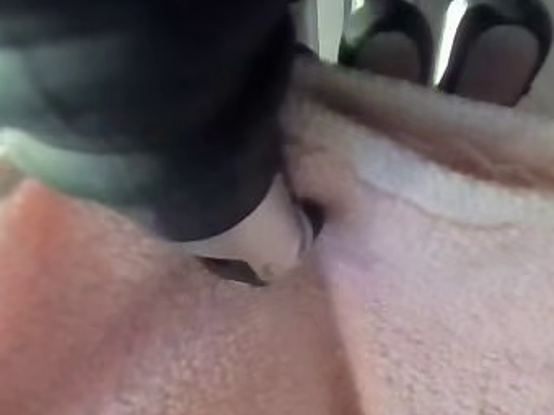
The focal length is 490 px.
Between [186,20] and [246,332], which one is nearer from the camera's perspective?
[186,20]

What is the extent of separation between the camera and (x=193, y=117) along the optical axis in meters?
0.065

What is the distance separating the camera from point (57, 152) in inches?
2.68

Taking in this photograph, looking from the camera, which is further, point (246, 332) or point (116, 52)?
point (246, 332)

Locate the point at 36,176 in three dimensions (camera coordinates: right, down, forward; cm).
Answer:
(-3.6, -0.5, 7.5)

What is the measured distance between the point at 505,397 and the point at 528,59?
7.9 centimetres

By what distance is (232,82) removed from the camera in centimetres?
6.6

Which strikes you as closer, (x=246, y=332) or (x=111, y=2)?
(x=111, y=2)

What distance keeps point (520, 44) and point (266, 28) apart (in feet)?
0.221

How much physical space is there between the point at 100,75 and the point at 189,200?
28mm

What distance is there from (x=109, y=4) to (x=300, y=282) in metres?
0.079

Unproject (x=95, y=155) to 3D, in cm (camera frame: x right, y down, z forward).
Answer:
(-2.5, -0.7, 6.8)

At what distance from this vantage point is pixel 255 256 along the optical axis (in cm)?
9.9

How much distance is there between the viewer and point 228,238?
94 millimetres

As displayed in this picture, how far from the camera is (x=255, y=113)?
76 millimetres

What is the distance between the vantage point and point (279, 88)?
8.2 centimetres

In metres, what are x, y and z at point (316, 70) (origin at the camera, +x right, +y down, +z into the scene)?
(0.009, -0.031, 0.111)

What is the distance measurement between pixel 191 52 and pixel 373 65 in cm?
6.6

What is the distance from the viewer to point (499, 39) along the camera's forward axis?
0.343 ft

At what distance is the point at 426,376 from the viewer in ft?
0.369
